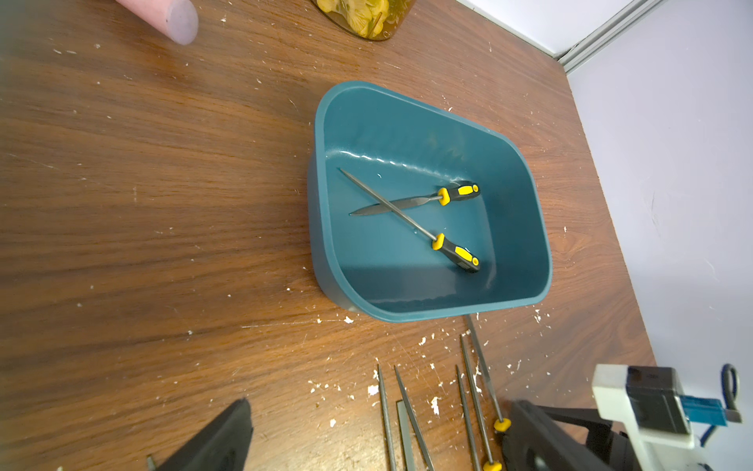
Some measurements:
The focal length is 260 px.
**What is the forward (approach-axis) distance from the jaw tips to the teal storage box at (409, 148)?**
216 millimetres or so.

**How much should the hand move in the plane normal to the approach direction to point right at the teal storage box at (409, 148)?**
Shift 32 millimetres to the right and 59 millimetres up.

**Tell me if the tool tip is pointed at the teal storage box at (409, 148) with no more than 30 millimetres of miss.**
no

